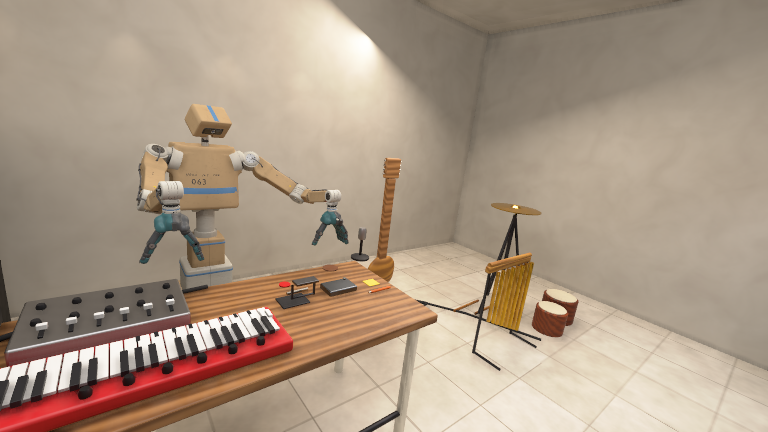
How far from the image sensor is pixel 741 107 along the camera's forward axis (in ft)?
9.089

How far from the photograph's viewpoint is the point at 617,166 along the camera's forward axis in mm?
3480

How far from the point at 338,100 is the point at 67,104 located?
6.862 feet

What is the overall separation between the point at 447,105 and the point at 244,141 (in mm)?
2665

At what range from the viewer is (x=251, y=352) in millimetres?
1104

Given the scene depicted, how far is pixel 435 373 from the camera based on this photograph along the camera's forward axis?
2.266 m

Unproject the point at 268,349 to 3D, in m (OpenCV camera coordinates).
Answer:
(-0.394, 0.456, 1.136)

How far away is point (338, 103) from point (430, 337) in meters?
2.425

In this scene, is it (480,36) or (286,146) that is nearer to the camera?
(286,146)

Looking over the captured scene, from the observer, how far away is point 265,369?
3.614ft

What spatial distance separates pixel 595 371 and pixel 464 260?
215.1 centimetres

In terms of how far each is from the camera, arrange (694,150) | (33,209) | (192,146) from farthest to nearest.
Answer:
(694,150)
(33,209)
(192,146)

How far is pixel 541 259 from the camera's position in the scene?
417.5 cm

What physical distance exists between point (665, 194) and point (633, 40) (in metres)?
1.558

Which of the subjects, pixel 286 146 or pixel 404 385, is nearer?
pixel 404 385

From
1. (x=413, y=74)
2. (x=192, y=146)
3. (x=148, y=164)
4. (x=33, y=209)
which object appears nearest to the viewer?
(x=148, y=164)

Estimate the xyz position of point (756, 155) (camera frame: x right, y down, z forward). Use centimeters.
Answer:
(304.7, -49.5, 272.2)

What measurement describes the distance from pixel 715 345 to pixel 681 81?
2407 mm

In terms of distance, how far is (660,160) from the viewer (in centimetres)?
320.3

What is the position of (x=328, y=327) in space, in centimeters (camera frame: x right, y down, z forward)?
(-22.9, 46.0, 137.2)

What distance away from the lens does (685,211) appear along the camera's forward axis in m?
3.085

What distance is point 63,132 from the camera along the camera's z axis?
7.387 ft

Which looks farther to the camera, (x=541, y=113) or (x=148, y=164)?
(x=541, y=113)
